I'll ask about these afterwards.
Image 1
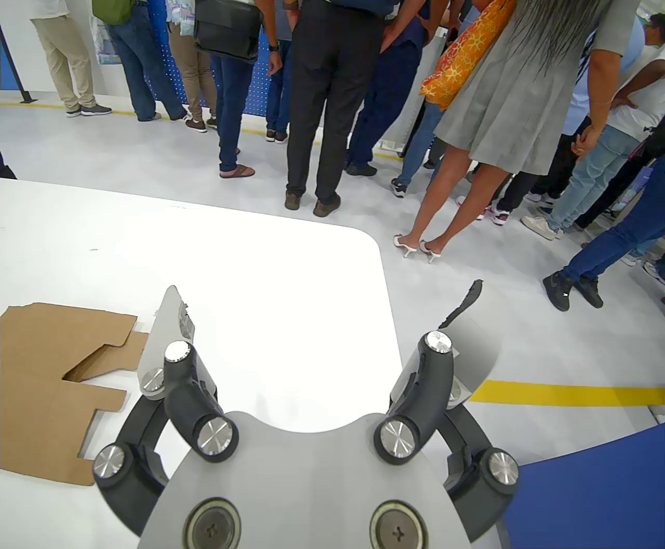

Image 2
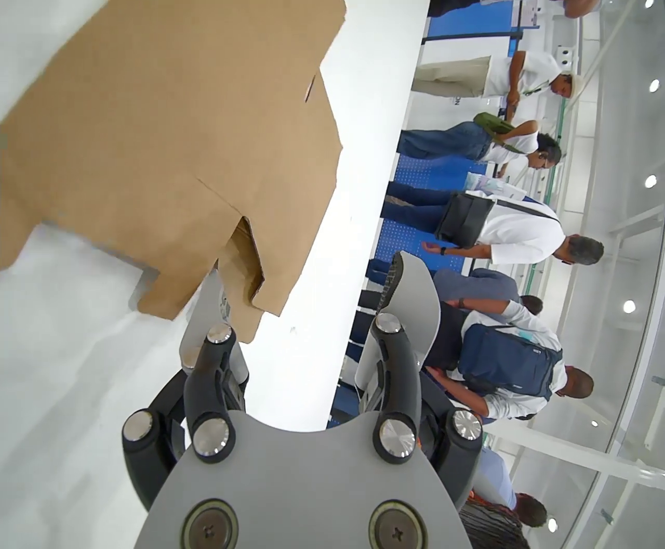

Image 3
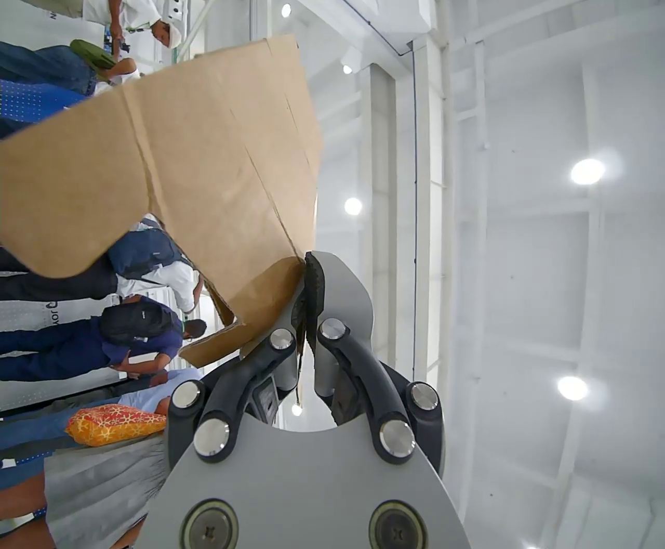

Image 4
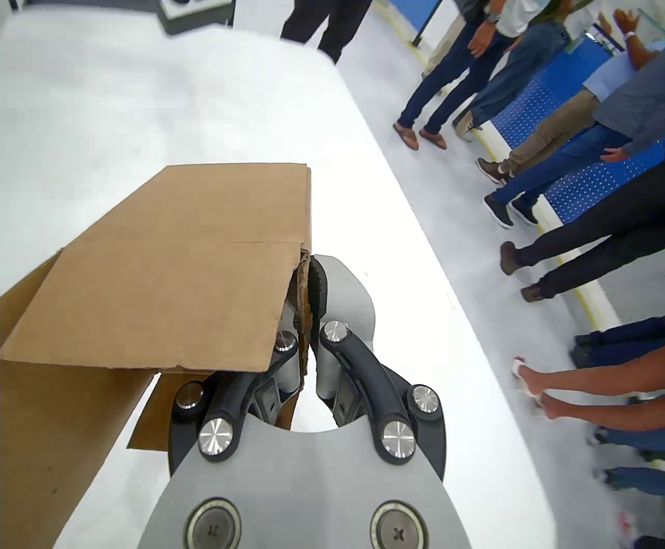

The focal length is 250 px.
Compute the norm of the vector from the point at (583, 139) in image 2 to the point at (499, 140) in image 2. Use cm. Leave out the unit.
311.0
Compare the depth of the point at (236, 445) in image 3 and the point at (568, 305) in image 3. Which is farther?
point at (568, 305) in image 3
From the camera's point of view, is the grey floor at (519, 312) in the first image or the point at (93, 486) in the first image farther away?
grey floor at (519, 312) in the first image
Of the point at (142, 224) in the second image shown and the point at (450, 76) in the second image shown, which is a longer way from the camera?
point at (450, 76) in the second image shown
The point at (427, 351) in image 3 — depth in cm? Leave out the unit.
349.9
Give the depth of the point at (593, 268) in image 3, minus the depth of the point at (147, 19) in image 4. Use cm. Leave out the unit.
202.9
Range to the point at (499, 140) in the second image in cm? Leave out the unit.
211.9
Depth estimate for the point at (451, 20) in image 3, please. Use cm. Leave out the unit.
292.9
